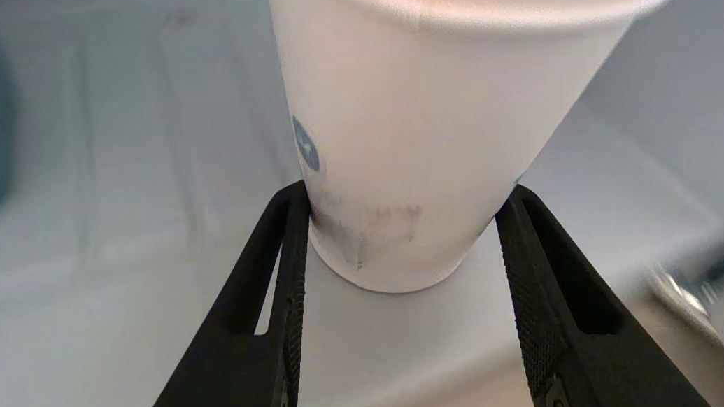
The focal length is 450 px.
The distance from the camera to point x=84, y=123 comes out to 18.9 centimeters.
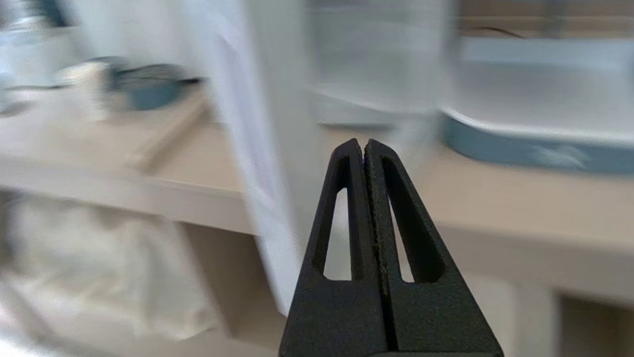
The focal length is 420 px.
The distance from the camera to point x=602, y=181 comes out to 53.2 centimeters.
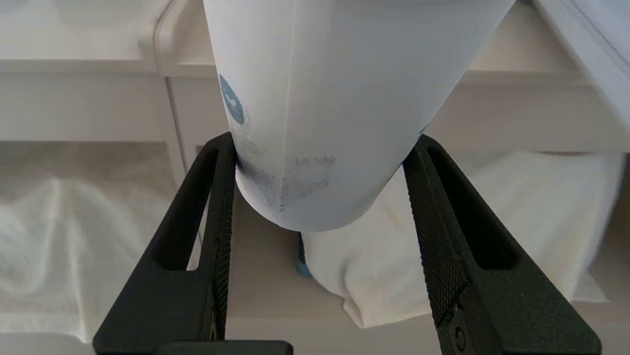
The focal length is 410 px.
The distance from the camera to point x=598, y=17 comes out to 33.9 centimeters.
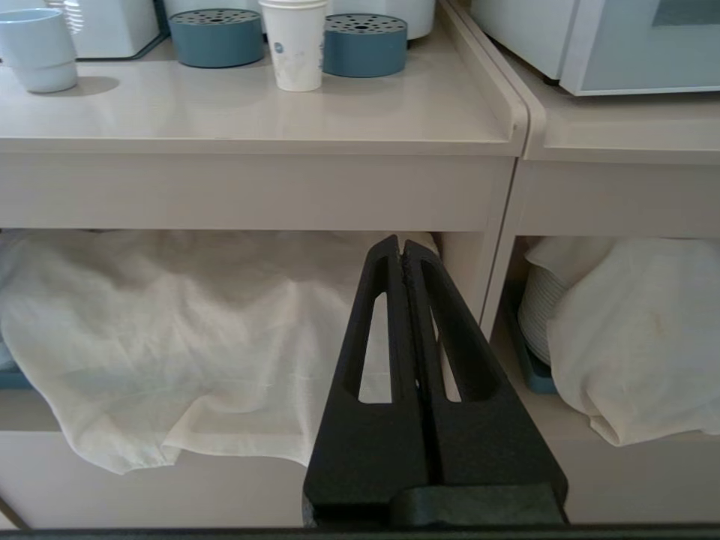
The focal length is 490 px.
The distance from the camera to point x=258, y=331 comes out to 73.8 centimeters.
